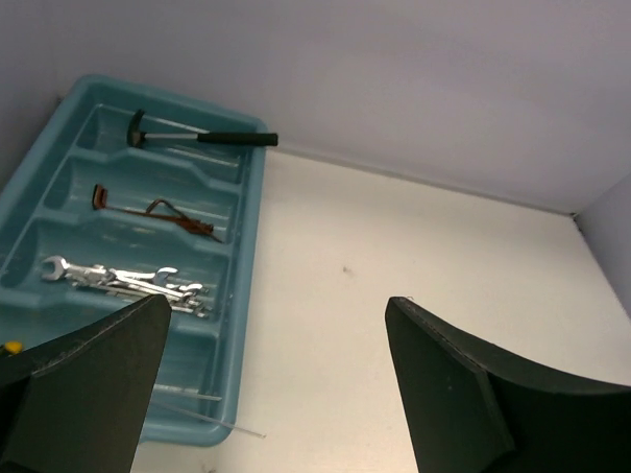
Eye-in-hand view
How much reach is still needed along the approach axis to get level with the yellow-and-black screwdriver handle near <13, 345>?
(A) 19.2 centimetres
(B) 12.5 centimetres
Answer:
B
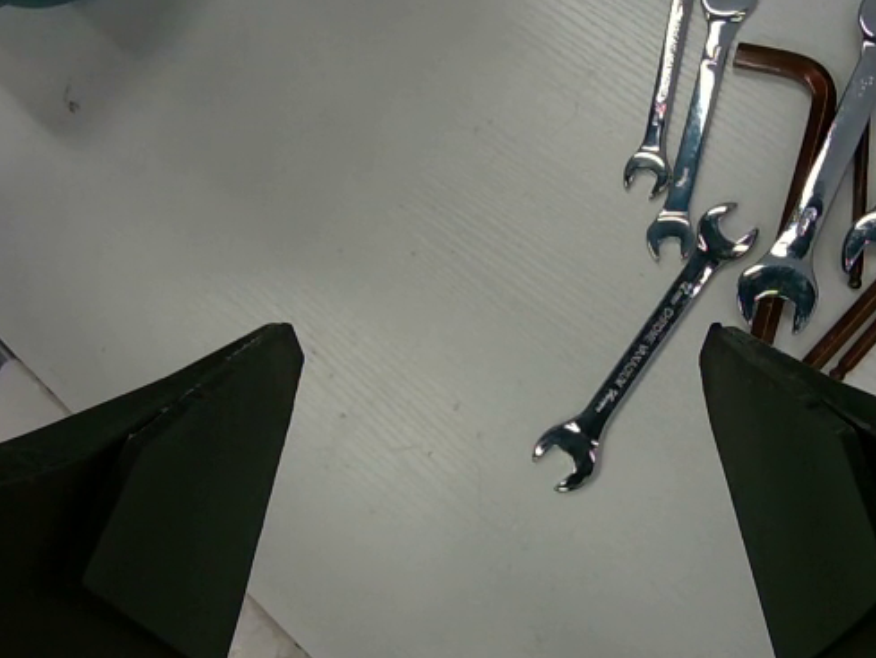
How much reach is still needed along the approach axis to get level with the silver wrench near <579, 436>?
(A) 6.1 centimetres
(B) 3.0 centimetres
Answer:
A
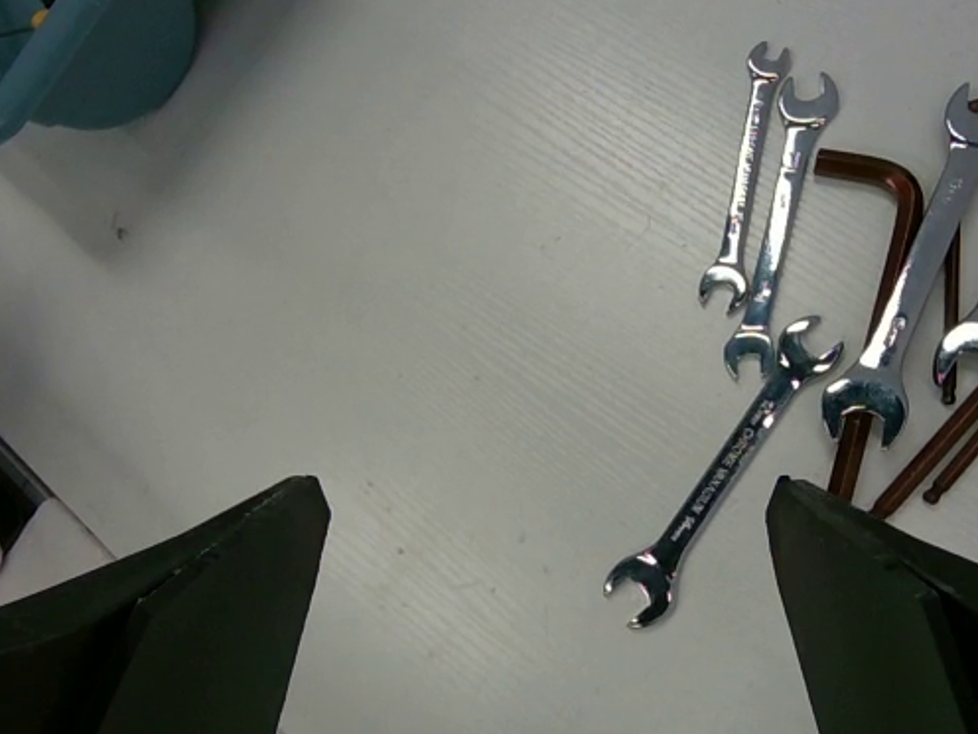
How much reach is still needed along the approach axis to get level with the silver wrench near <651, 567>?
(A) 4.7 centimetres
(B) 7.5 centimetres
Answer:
B
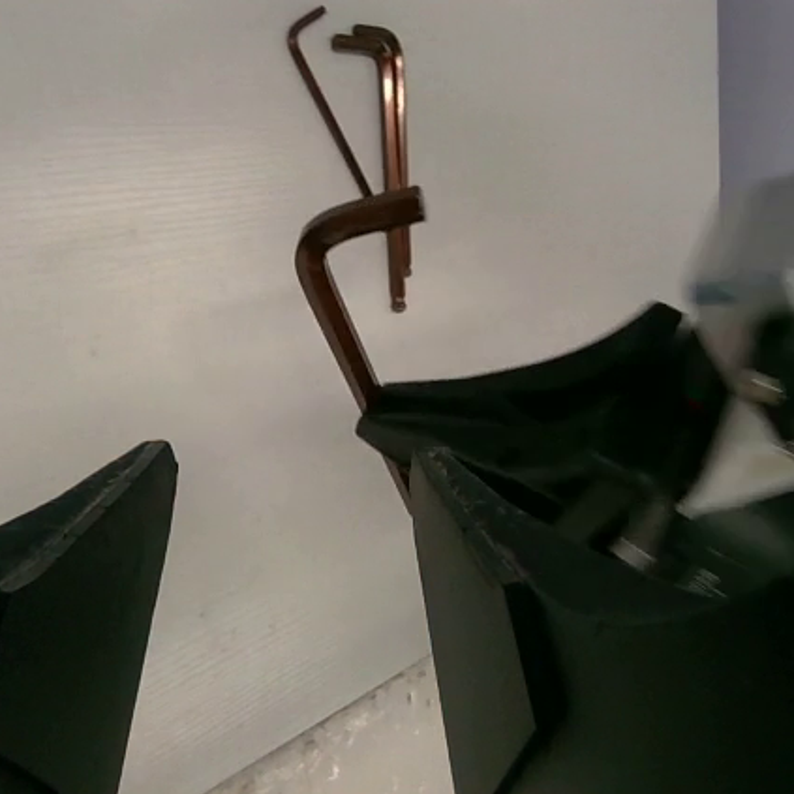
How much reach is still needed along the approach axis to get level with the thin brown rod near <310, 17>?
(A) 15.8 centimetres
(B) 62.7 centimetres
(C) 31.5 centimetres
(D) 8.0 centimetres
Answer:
C
